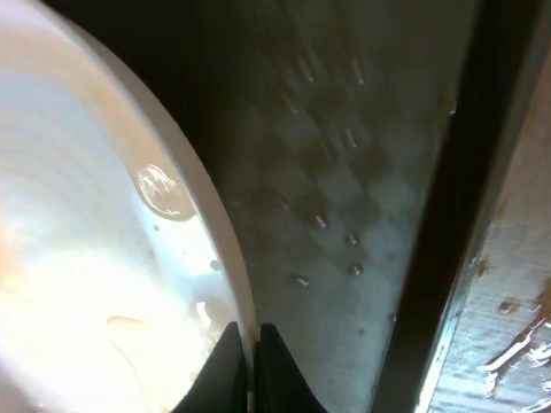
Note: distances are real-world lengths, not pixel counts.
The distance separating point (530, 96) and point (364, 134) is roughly 5.4cm.
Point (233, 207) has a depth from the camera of 14.7cm.
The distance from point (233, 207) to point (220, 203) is 0.7cm.
